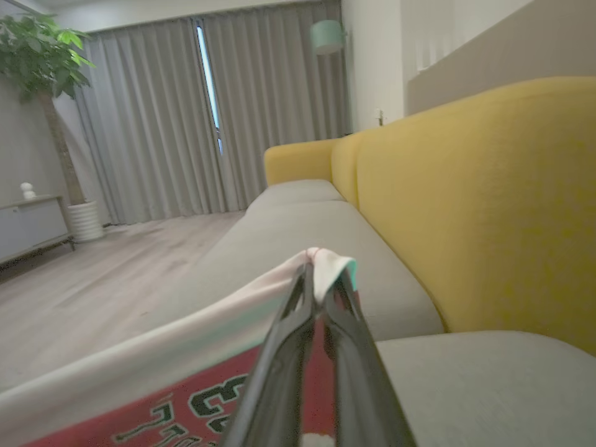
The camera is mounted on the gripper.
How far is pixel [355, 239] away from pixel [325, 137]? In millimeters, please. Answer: Somewhere around 2803 millimeters.
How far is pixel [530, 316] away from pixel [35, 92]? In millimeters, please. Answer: Somewhere around 3773 millimeters.
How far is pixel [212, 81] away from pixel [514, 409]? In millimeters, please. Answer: Somewhere around 3728 millimeters.
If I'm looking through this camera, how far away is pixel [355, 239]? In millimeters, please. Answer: The depth is 862 millimeters.
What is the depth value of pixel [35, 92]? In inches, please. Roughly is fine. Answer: 110 inches.
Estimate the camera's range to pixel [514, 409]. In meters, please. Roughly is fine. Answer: I'd say 0.25 meters.
